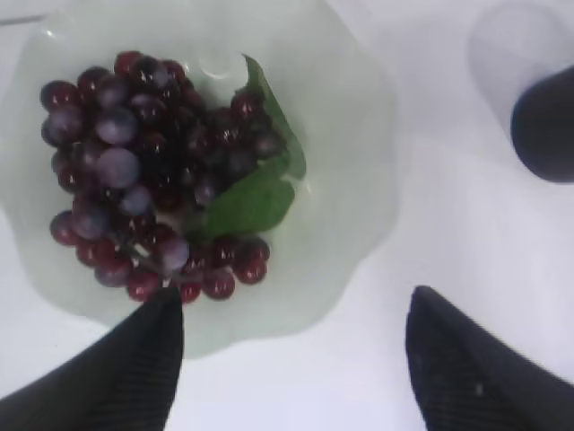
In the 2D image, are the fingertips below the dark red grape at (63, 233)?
yes
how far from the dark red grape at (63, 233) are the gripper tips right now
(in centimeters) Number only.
14.1
